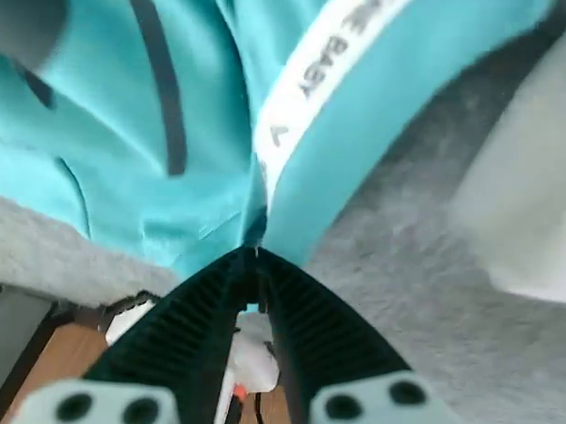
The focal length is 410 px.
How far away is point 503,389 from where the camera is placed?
21.2cm

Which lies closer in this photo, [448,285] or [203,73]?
[203,73]

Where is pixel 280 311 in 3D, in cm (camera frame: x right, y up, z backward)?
(-0.1, -2.5, -10.2)

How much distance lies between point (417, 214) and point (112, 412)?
0.319 feet

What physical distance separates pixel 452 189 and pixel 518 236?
0.028 m

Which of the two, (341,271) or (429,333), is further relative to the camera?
(429,333)

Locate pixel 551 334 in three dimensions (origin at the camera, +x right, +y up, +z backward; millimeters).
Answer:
(105, -48, -163)

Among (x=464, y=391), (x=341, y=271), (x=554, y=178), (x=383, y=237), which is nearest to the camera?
(x=554, y=178)

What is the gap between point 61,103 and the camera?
4.80 inches

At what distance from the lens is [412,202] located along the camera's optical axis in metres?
0.126

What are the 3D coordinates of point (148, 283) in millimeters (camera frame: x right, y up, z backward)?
(-69, -37, -212)

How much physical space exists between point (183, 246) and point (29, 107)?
6.6 cm

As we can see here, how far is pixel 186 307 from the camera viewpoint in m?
0.102

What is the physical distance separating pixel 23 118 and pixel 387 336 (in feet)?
0.558

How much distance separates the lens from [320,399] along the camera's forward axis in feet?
0.247

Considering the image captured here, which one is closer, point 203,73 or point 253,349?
point 203,73

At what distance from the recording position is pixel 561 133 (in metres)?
0.080

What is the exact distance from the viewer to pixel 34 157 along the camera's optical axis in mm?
142

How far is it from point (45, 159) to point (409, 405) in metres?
0.133

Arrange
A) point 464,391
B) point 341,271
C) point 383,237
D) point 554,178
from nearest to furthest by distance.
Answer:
point 554,178 < point 383,237 < point 341,271 < point 464,391

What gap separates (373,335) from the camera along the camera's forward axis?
0.094 m

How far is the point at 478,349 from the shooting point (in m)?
0.185

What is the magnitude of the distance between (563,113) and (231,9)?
2.76 inches
